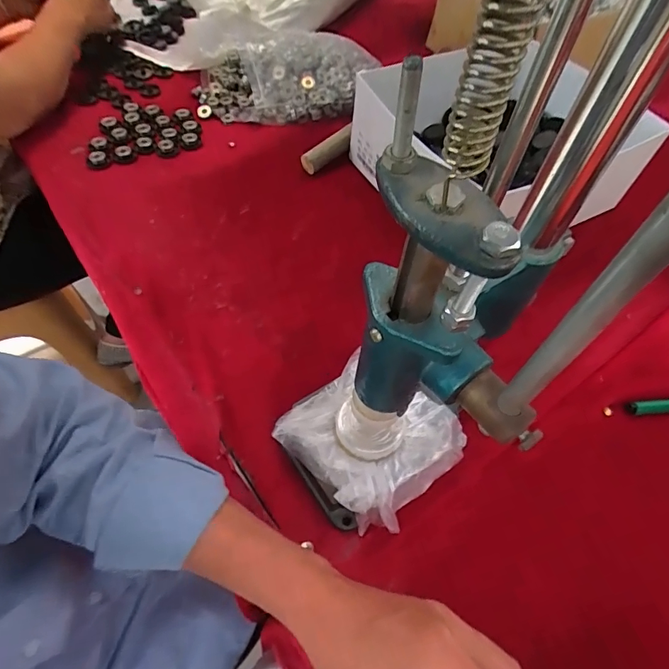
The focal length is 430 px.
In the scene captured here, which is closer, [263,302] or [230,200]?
[263,302]

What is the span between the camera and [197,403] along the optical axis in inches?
16.48

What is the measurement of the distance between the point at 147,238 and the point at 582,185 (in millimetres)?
462

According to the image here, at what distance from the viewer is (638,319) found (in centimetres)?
49.6

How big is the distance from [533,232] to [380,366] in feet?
0.41

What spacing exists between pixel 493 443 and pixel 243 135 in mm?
557

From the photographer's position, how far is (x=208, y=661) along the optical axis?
16.37 inches

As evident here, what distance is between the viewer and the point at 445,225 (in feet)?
0.55

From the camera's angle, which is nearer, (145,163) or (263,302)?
(263,302)

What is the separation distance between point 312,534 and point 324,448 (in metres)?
0.08

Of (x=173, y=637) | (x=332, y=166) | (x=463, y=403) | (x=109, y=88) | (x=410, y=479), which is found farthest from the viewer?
(x=109, y=88)

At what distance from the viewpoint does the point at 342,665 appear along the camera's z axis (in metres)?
0.25

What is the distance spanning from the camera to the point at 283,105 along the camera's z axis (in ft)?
2.12

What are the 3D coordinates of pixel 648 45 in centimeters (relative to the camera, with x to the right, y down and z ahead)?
(12.9, -11.9, 17.5)

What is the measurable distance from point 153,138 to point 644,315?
69.3 cm

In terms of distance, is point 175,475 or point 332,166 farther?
point 332,166

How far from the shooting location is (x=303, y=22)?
2.652ft

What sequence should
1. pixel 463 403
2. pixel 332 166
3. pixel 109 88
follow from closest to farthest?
pixel 463 403, pixel 332 166, pixel 109 88

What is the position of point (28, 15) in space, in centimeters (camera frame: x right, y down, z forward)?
(-51.9, -54.2, 72.3)

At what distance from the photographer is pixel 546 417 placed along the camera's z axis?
41.2 centimetres

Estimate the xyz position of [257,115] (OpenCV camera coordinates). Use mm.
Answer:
(-118, -336, 652)

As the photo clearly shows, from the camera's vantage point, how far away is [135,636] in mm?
401

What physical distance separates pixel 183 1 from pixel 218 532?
935 millimetres
